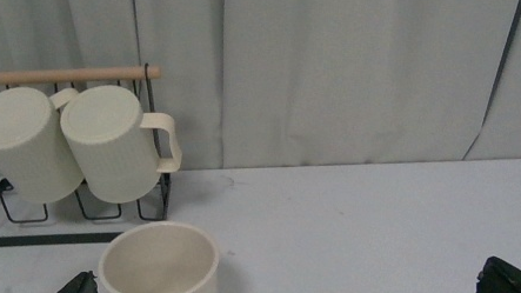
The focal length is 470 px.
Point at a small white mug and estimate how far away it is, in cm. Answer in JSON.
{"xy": [107, 128], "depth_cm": 42.3}
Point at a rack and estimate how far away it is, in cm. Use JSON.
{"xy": [139, 75], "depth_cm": 48.6}
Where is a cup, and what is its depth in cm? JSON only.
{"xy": [157, 270], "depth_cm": 43.1}
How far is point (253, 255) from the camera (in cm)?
50.0
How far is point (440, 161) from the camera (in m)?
0.661
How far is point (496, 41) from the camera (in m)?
0.537
